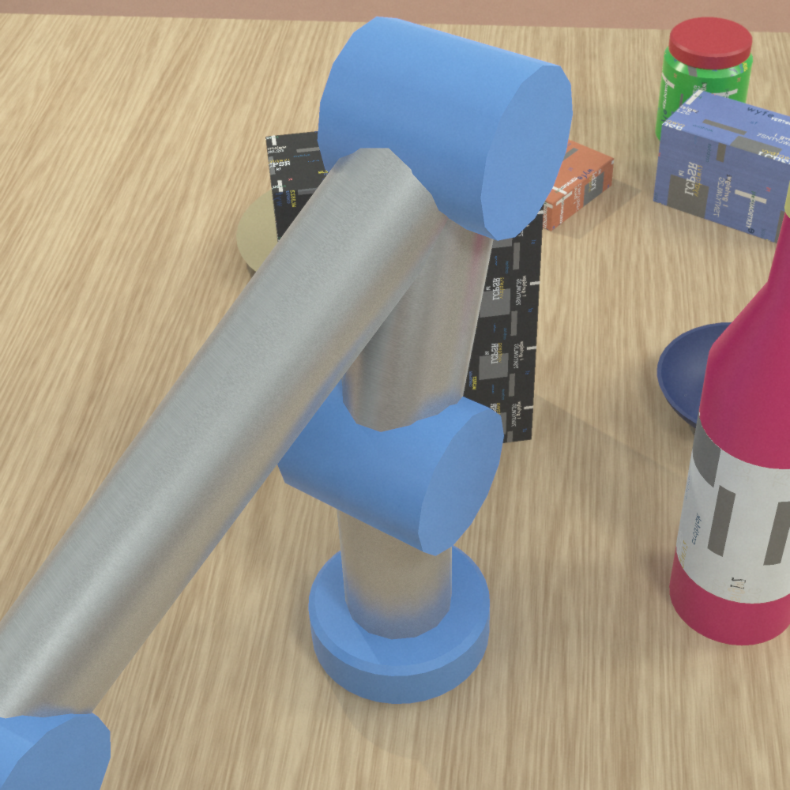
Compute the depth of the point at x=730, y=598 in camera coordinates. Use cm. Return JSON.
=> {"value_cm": 75.3}
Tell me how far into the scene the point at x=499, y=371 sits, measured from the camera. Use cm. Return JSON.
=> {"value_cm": 86.3}
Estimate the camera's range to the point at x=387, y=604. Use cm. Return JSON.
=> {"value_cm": 72.8}
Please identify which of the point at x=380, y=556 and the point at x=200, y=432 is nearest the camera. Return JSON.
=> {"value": "point at x=200, y=432"}
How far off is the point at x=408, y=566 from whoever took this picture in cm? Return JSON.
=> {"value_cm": 70.6}
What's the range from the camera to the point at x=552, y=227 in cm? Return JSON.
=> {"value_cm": 108.6}
